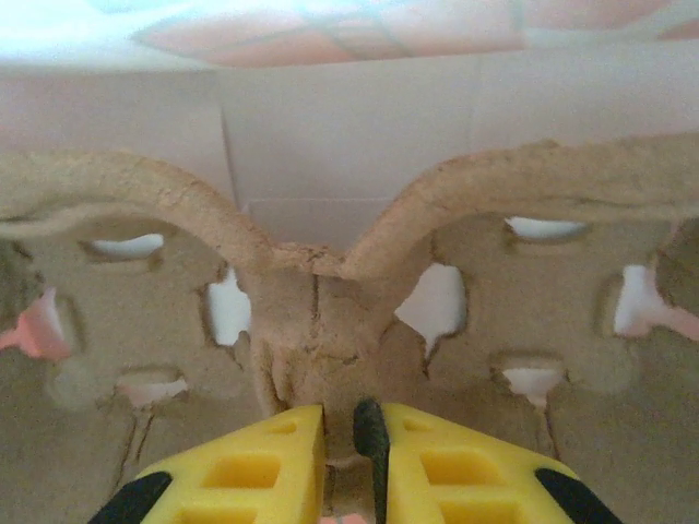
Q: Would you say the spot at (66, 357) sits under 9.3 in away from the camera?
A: yes
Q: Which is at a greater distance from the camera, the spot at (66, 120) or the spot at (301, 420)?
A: the spot at (66, 120)
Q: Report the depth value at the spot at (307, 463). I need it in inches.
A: 2.6 in
